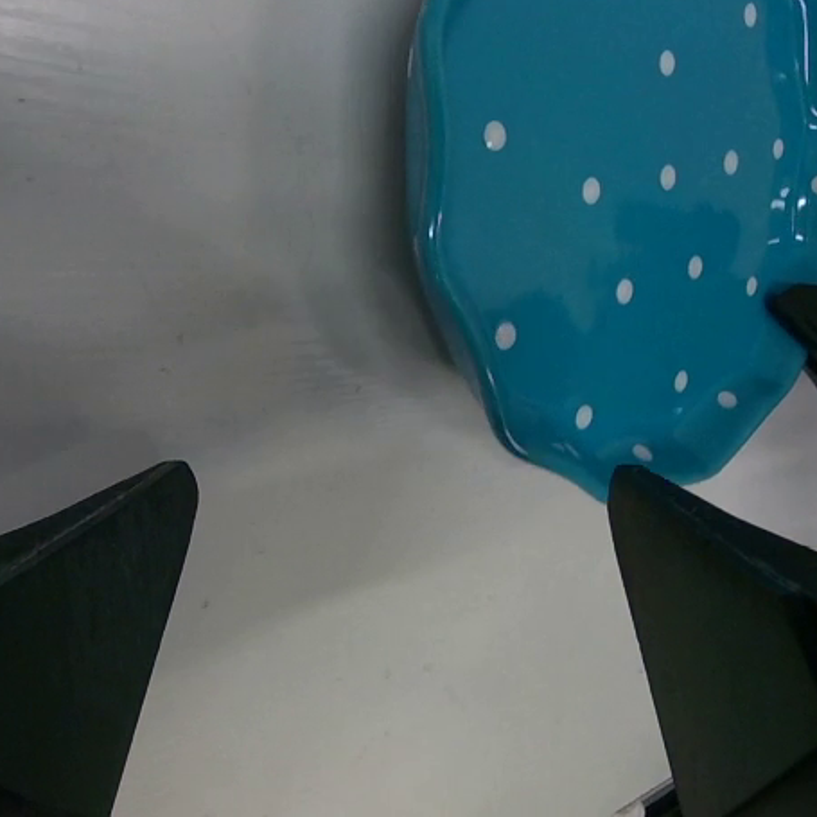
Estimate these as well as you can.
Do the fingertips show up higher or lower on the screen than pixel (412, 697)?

higher

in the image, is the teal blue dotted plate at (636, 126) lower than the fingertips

no

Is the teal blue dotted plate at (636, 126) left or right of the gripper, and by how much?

6.5cm to the right

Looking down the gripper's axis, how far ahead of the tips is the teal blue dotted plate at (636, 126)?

10.7cm

